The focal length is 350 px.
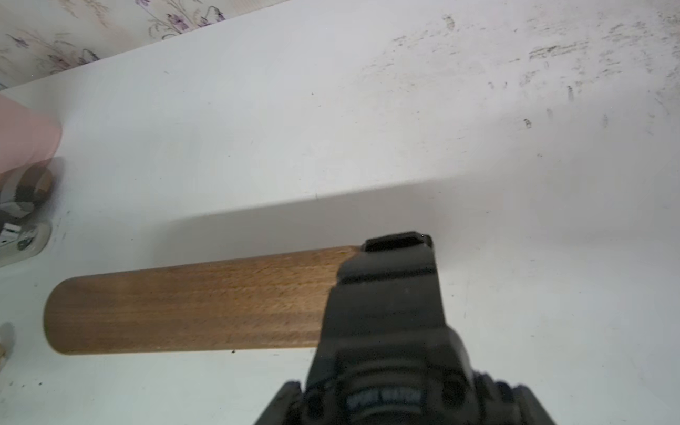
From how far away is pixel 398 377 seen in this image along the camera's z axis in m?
0.07

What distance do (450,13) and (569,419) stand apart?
0.33 m

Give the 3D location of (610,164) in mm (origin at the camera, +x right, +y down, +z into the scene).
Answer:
(190, -31, 217)

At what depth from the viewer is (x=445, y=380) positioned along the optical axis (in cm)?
6.9

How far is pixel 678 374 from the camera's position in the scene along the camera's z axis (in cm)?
17.0

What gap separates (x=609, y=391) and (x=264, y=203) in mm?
298

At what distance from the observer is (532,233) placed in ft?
0.75

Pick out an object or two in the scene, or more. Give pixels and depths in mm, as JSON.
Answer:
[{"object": "looped black watch", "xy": [388, 315], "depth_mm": 83}]

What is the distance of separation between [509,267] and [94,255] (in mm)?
422

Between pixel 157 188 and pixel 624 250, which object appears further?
pixel 157 188

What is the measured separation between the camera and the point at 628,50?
23.5cm

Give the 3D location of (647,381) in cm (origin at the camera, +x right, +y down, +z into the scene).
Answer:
(17.6, 9.1, 17.6)

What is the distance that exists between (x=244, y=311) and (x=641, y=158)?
27.2cm

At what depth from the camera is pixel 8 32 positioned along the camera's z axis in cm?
60.0

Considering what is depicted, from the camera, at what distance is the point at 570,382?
194mm

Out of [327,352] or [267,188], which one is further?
[267,188]

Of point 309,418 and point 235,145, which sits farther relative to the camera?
point 235,145

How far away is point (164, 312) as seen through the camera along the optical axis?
24.0cm
